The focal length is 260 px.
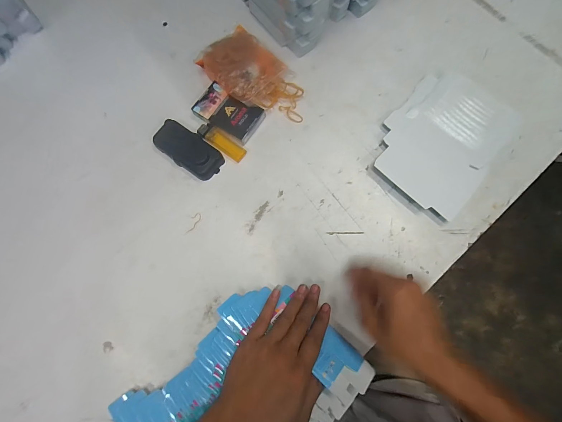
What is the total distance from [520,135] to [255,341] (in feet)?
1.588

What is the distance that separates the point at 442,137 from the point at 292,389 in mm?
398

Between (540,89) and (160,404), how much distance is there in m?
0.703

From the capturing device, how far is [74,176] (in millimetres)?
407

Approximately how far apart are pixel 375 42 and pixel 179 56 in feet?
1.094

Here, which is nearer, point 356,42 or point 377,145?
point 377,145

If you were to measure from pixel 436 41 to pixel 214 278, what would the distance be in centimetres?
52.3

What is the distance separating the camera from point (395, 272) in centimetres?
36.1

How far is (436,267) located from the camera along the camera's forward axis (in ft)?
1.179

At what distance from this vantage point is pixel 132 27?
438 mm

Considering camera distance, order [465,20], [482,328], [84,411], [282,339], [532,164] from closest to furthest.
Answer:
[282,339] → [84,411] → [532,164] → [465,20] → [482,328]

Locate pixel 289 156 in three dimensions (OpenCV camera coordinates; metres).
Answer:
(0.013, -0.084, 0.400)

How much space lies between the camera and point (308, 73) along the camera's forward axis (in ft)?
1.393

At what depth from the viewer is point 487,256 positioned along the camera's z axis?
3.649 feet

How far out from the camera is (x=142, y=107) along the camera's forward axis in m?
0.416

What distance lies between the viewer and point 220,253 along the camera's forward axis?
372mm

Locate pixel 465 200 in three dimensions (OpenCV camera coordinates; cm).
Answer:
(26.4, -1.5, 37.4)

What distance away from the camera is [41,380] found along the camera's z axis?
34.4 cm

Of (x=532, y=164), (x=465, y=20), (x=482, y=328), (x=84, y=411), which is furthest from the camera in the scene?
(x=482, y=328)

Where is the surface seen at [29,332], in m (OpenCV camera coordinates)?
(-0.341, 0.164, 0.353)

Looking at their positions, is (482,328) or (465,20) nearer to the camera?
(465,20)

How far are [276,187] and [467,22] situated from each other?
1.414 feet

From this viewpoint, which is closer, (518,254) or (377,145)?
(377,145)
